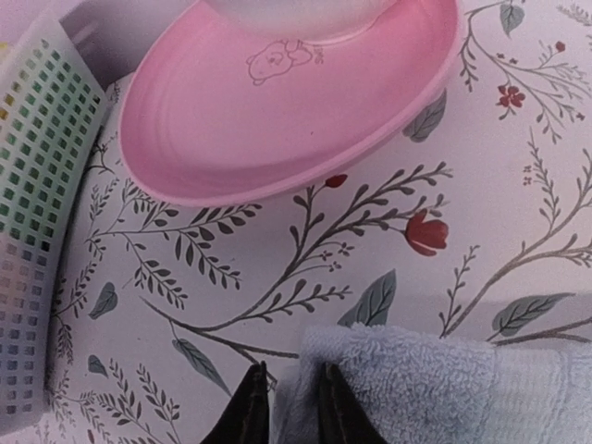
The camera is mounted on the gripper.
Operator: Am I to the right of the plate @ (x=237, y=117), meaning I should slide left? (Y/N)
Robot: Y
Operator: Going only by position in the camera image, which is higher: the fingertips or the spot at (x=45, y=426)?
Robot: the fingertips
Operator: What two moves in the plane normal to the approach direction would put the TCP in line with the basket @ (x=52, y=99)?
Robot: left 17 cm, up 9 cm
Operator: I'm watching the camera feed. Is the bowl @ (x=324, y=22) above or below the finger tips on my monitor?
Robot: above
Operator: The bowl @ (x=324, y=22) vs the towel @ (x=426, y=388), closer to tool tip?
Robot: the towel
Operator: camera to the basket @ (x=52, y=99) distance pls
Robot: approximately 17 cm
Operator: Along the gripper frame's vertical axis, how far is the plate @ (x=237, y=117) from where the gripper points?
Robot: up 7 cm
